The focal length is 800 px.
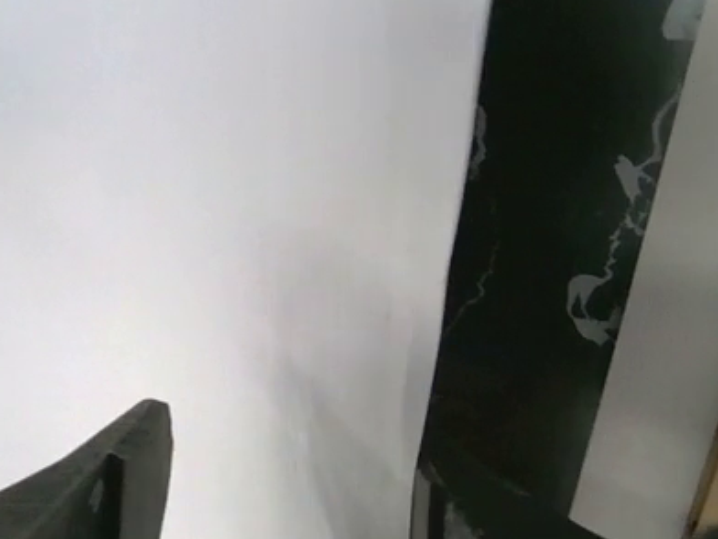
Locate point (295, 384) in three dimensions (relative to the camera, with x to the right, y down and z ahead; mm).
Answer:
(-18, 32, 219)

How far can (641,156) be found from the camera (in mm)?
180

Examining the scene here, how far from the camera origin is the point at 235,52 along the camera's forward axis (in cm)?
20.9

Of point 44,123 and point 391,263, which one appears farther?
point 44,123

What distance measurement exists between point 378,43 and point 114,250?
0.348 ft

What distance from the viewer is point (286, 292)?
214 millimetres

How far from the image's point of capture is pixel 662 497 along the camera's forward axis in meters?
0.19

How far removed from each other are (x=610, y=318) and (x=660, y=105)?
0.05 metres

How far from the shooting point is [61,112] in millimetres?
243

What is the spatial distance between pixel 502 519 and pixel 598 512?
0.12m

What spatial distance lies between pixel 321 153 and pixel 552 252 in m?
0.06

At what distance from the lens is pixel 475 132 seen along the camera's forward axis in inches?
7.68

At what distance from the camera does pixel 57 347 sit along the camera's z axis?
0.26 meters

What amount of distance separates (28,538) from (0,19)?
0.22m

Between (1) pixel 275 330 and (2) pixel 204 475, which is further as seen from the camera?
(2) pixel 204 475

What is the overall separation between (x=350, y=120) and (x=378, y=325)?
0.05 meters

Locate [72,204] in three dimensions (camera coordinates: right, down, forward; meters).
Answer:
(-0.091, -0.020, 0.247)

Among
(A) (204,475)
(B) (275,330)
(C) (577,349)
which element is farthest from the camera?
(A) (204,475)

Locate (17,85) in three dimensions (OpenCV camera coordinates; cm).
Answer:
(-10.9, -5.8, 25.0)

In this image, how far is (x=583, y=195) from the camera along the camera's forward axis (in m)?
0.19

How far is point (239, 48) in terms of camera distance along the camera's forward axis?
208 millimetres

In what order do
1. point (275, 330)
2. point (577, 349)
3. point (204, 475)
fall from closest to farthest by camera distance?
point (577, 349) → point (275, 330) → point (204, 475)

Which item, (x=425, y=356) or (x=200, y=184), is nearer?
(x=425, y=356)
